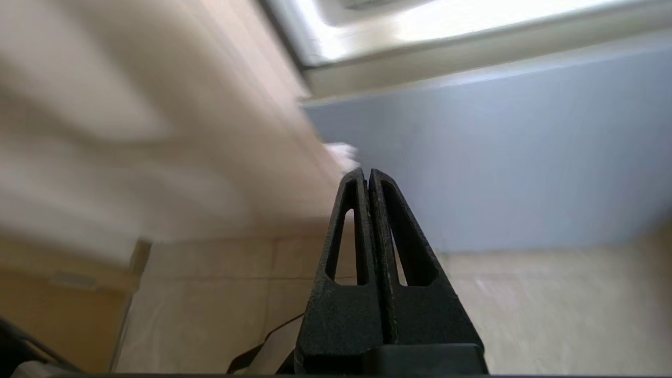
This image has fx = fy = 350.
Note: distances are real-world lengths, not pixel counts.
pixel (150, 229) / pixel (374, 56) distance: 45.6 in
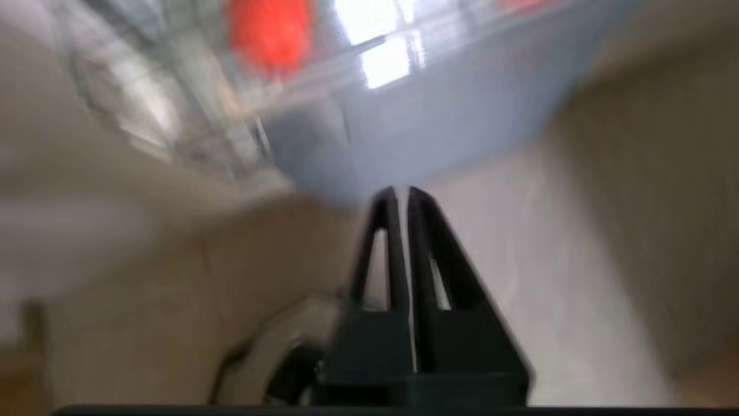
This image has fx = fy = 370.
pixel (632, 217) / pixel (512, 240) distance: 13.1 in
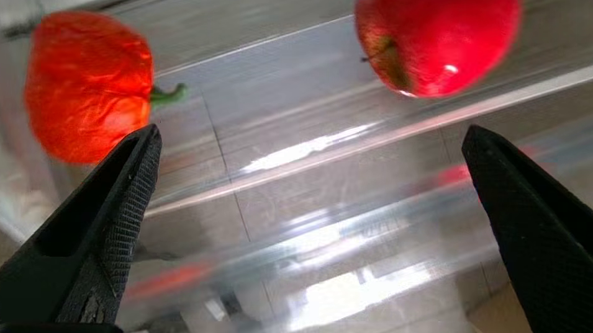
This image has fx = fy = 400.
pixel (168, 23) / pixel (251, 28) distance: 2.6 in
